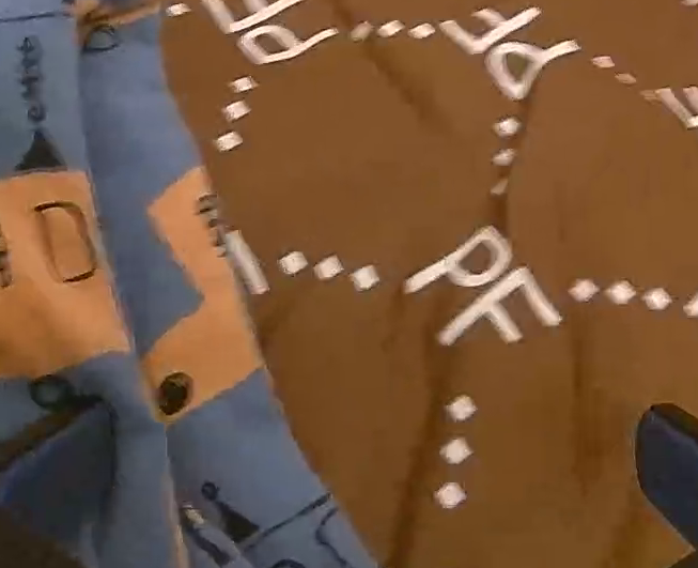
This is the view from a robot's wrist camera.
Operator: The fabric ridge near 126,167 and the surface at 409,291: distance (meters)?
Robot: 0.070 metres.
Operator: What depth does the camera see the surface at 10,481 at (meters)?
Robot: 0.098 metres.
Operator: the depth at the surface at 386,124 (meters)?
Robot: 0.203 metres.
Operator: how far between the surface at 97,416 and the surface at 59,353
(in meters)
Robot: 0.018 metres.
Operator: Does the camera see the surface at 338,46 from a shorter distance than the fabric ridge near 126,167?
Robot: No.
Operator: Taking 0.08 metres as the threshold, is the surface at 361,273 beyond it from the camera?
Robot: Yes.
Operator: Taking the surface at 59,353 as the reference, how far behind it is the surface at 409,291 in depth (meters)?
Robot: 0.044 metres.
